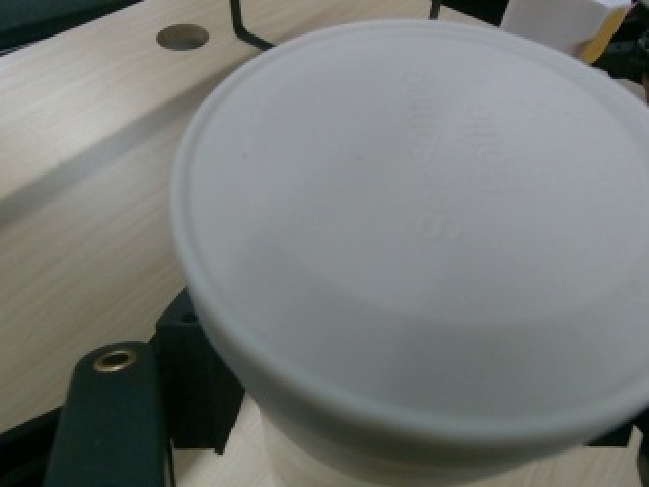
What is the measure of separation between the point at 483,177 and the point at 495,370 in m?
0.033

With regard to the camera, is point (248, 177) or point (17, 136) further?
point (17, 136)

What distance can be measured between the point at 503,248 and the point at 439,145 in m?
0.023

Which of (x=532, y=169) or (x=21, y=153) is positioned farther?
(x=21, y=153)

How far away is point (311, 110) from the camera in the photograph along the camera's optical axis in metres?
0.082

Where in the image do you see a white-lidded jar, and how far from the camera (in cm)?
(451, 232), 6.8 cm

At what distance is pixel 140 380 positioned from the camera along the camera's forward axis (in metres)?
0.077

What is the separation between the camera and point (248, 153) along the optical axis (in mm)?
77

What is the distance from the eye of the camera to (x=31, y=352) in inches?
9.22

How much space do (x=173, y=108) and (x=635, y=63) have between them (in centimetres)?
36.2

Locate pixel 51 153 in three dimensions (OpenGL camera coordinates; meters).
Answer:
(-0.195, 0.065, -0.322)

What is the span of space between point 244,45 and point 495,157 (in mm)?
403

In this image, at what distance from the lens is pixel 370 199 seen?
0.234ft

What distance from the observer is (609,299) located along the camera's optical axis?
0.061 metres

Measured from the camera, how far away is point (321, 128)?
8.0 cm

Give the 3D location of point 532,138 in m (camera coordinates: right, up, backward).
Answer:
(0.038, 0.019, -0.078)

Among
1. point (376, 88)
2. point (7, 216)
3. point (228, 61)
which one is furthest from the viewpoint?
point (228, 61)

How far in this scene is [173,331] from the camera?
3.47 inches
